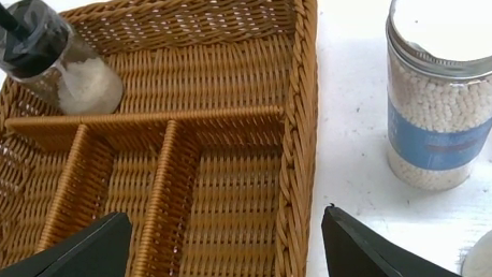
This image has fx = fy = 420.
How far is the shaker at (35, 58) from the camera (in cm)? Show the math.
True size ≈ 6.3 cm
Opposite edges: (17, 80), (67, 21)
Apparent size = sqrt((67 - 17)^2 + (80 - 21)^2) = 77 px
Depth = focal length * true size / apparent size = 420 * 6.3 / 77 = 34.4 cm
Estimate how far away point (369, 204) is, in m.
0.306
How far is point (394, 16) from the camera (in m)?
0.186
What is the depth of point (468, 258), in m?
0.257
